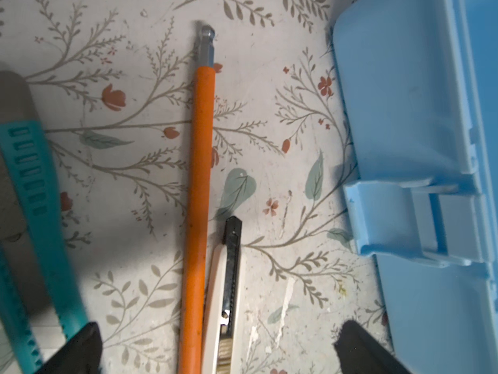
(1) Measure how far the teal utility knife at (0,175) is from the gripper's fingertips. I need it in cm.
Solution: approximately 10.0 centimetres
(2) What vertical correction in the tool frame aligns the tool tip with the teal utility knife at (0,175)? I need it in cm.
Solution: up: 4.5 centimetres
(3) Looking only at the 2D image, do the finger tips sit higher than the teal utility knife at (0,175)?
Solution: no
